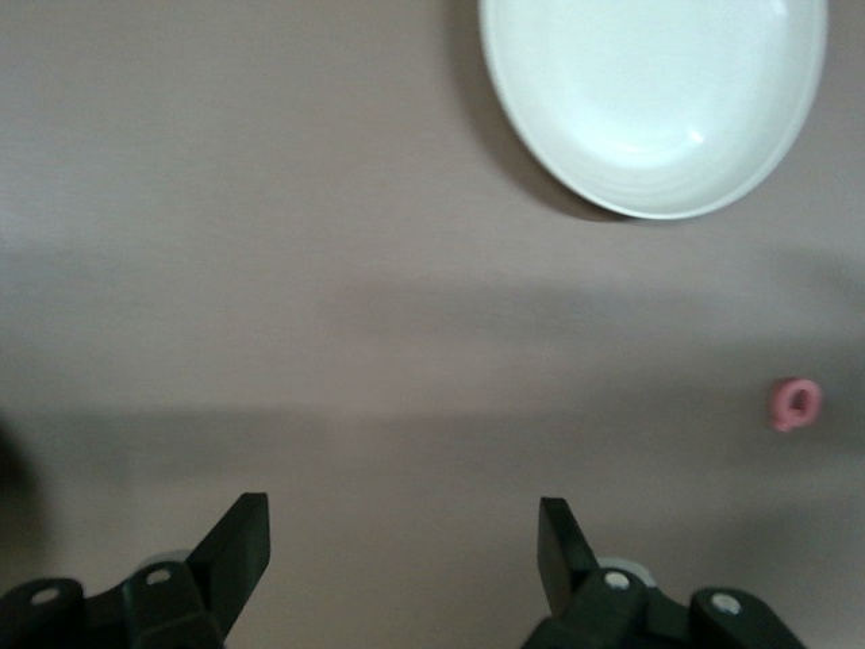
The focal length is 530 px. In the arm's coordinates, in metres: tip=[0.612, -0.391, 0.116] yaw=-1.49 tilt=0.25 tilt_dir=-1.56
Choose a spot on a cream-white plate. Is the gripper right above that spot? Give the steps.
Cream-white plate: at (662, 107)
Spot straight below the gripper: (361, 424)
Error right in the image ≈ 0.175 m
Error up in the image ≈ 0.172 m
Image right, in the arm's axes = (cos(yaw), sin(yaw)) = (cos(-1.49), sin(-1.49)) = (0.081, -0.997)
Image up, in the arm's axes = (-sin(yaw), cos(yaw)) = (0.997, 0.081)
Move = error right · image right + error up · image up = 0.175 · (0.081, -0.997) + 0.172 · (0.997, 0.081) = (0.186, -0.161) m
Target = tip + move = (0.612, -0.391) + (0.186, -0.161) = (0.798, -0.552) m
Length of the move = √(0.186² + (-0.161)²) = 0.246 m
Lined up (within 0.02 m)? 0.246 ≥ 0.02, so no
